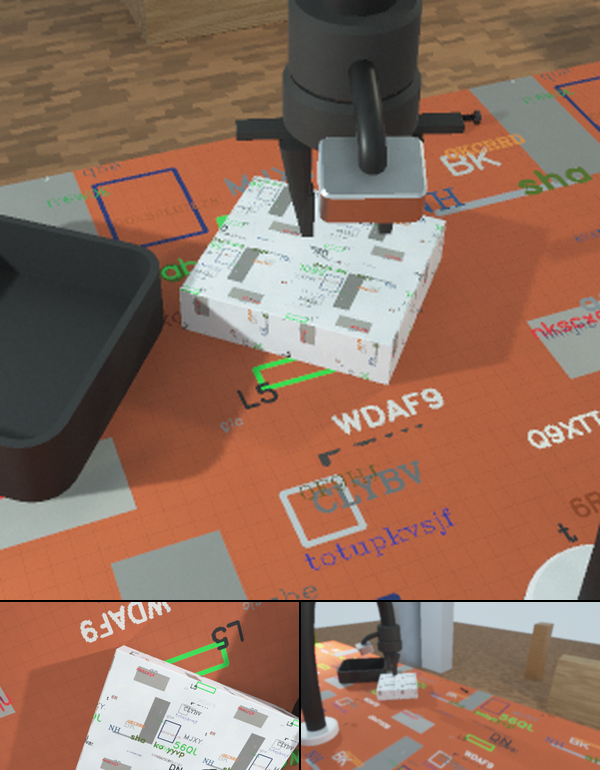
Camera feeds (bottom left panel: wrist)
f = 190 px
Which is the more distant of pixel <282, 706> and pixel <247, 731>? Reply in plain English.
Answer:
For pixel <282, 706> versus pixel <247, 731>, the deeper object is pixel <282, 706>.
Is pixel <86, 665> further back in the scene than pixel <212, 687>? Write 1 for yes and 0 for no.
Answer:
1
how about the box at <182, 724>, is it farther than 5 cm from the camera
Write 1 for yes and 0 for no.
Answer:
1
Pixel <121, 663> is how far from the camera? Reply in plain English.
Answer:
Pixel <121, 663> sits 11.6 cm from the camera.
